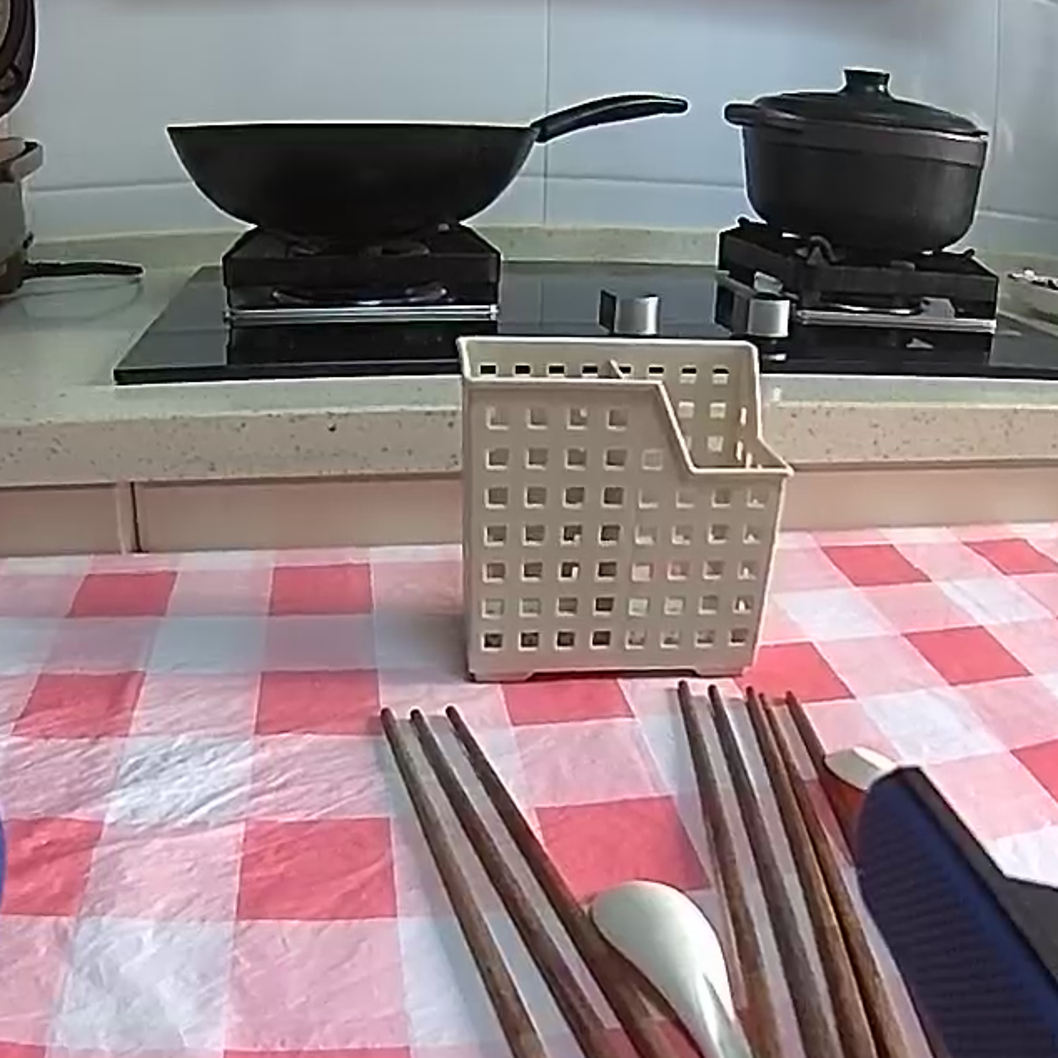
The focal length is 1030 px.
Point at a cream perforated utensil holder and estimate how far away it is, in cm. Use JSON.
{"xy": [611, 511], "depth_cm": 45.1}
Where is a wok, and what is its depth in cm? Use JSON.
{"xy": [367, 172], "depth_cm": 73.0}
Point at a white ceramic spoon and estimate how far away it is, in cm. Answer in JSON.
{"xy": [706, 1000], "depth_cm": 28.3}
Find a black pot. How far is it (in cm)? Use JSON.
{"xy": [860, 167], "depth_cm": 77.8}
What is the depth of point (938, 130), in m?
0.752
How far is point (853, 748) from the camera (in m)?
0.396
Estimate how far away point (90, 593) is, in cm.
56.5
